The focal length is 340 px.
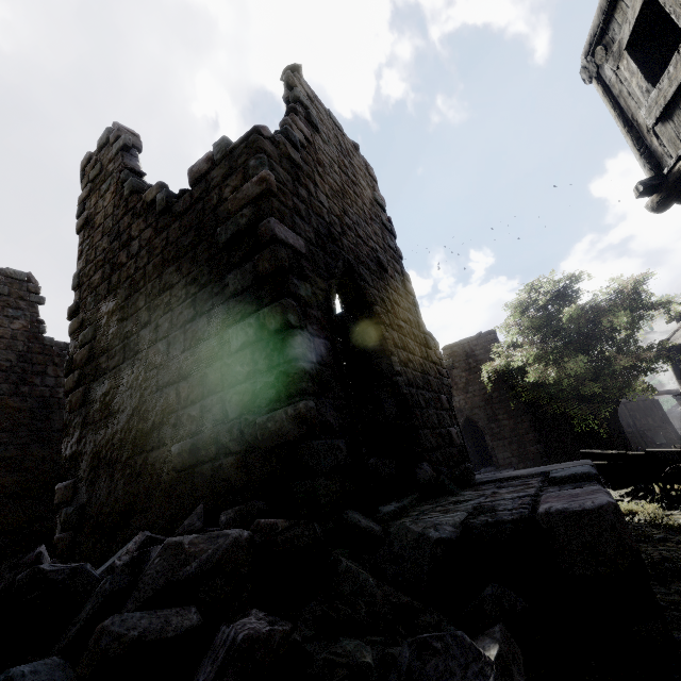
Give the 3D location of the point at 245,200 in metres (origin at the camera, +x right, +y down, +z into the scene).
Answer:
(-1.37, -2.01, 4.89)

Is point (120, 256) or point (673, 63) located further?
point (120, 256)

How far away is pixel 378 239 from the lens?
28.8ft

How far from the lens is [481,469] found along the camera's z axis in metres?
27.3

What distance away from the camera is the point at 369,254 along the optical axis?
7.68 m

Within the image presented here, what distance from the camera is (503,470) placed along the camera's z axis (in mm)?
22375

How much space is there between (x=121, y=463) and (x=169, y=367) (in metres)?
1.76

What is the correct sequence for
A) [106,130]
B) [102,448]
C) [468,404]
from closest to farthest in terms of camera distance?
1. [102,448]
2. [106,130]
3. [468,404]

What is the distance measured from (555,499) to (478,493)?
172 centimetres

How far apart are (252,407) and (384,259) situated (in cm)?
545

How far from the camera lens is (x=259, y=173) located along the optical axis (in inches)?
191

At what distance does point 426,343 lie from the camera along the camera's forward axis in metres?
8.97

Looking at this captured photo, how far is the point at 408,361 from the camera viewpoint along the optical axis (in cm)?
720

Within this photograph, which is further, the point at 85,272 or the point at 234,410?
the point at 85,272

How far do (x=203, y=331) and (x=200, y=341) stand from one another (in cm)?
15

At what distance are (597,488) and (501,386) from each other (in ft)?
78.6

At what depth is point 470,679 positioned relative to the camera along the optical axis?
4.83ft

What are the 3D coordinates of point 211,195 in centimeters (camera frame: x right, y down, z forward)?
(-210, -235, 552)

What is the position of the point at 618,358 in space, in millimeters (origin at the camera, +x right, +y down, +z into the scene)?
(12200, 770, 14930)

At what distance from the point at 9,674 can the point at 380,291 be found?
680 centimetres

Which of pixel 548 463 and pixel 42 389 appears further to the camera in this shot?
pixel 548 463

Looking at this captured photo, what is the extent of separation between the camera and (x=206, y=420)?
4484 millimetres

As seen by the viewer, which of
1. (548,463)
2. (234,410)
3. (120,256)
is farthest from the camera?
(548,463)
